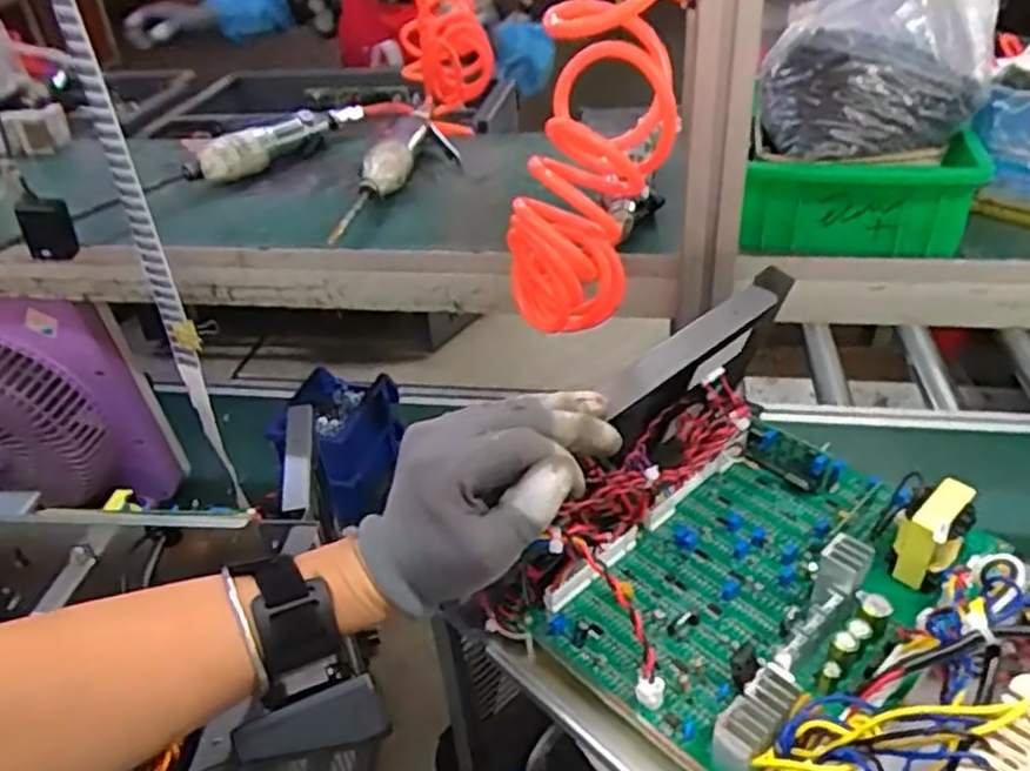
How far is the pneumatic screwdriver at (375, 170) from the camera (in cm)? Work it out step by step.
Edge pixels: (407, 115), (335, 244)
Physical span across the line of sight: about 14.1 cm
Apparent span = sqrt((407 - 335)^2 + (244 - 115)^2) = 148 px
Focal length: about 800 px
Distance = focal length * physical span / apparent span = 800 * 14.1 / 148 = 76.2 cm
